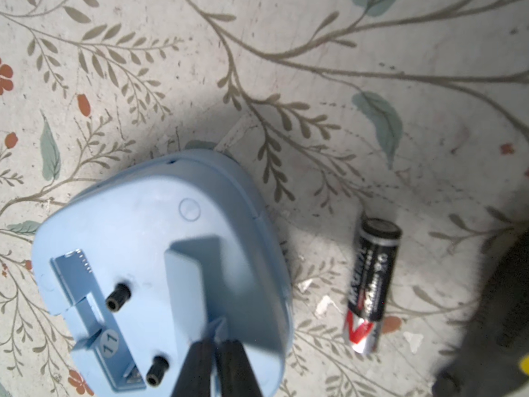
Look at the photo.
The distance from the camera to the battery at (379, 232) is 109 mm.
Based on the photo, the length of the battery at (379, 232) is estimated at 49 mm.
